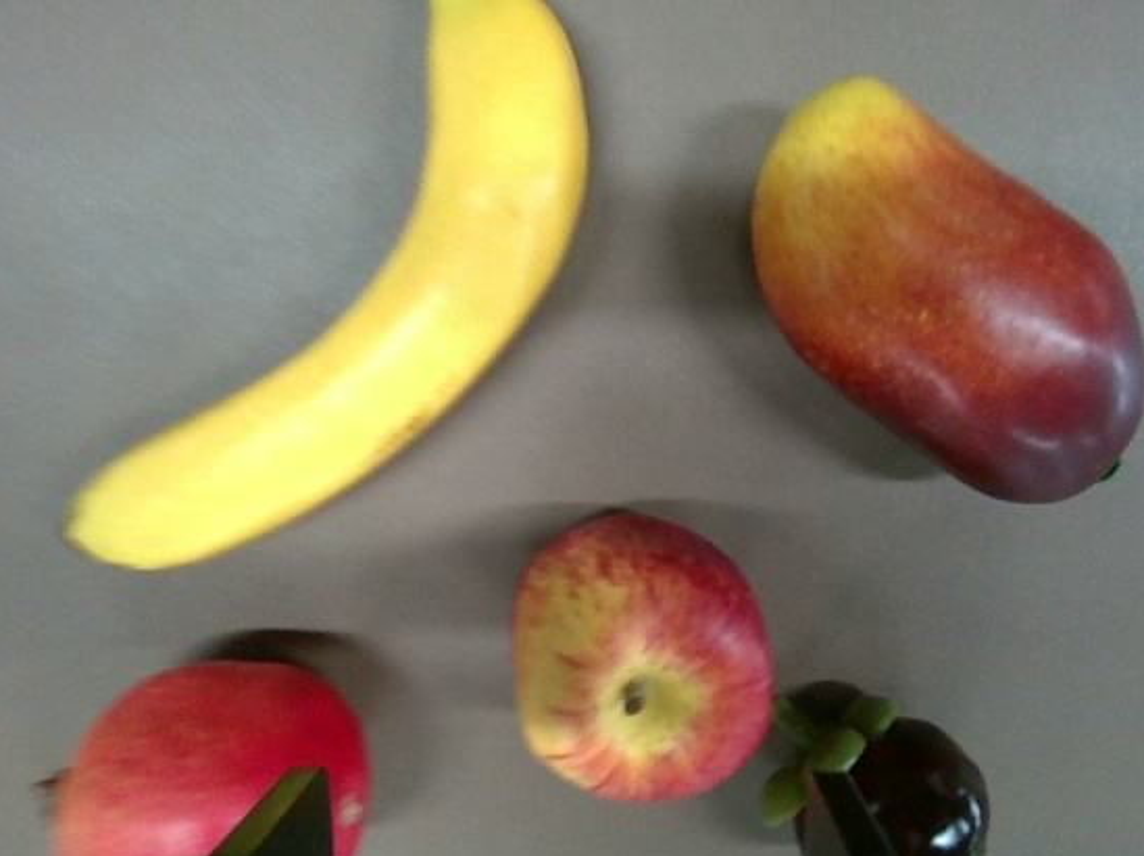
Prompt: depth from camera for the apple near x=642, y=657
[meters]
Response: 0.194 m or so.

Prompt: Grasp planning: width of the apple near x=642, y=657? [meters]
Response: 0.065 m or so.

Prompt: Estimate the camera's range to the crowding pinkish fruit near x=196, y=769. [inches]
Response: Maybe 7.7 in.

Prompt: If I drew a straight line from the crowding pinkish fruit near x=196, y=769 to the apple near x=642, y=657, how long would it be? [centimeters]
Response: Somewhere around 11.3 cm.

